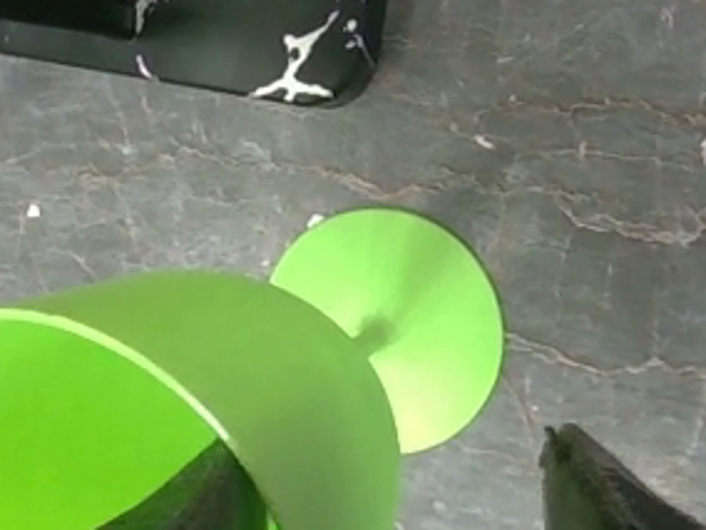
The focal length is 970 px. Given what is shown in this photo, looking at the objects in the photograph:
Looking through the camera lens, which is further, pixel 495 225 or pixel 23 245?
pixel 23 245

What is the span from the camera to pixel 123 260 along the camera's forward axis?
1.031ft

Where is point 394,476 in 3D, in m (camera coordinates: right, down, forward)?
(0.008, 0.038, 0.174)

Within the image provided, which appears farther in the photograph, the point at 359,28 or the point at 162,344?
the point at 359,28

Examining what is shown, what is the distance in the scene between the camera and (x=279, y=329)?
156 mm

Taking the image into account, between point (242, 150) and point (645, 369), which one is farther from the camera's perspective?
point (242, 150)

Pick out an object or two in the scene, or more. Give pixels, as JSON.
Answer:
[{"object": "green wine glass", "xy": [95, 421]}]

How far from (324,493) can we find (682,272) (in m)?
0.16

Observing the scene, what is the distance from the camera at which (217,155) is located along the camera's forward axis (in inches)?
11.71

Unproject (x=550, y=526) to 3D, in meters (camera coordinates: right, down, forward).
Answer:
(0.030, 0.040, 0.143)

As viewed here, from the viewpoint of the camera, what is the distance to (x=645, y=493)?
110 mm

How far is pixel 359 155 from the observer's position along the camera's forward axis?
11.15 inches

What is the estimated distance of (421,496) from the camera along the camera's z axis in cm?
29.4

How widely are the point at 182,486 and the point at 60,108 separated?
8.66 inches

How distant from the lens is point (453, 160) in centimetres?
27.4

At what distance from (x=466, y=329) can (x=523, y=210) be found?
3.8cm

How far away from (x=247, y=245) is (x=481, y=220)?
0.07 m

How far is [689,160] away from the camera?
254 mm
